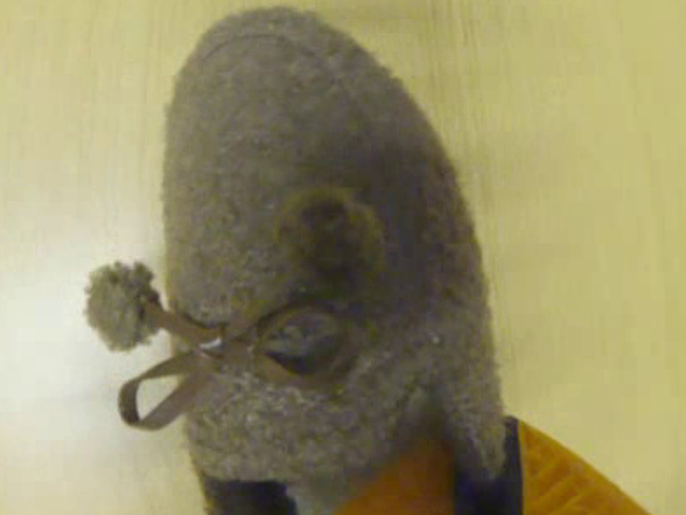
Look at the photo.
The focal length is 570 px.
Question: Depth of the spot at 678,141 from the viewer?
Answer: 11.6 inches

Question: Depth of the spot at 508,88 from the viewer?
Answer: 10.0 inches

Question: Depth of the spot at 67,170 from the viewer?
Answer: 7.7 inches

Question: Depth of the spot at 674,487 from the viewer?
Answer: 11.2 inches

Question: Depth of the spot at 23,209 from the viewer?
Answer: 7.4 inches

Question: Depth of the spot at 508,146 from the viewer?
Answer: 10.0 inches

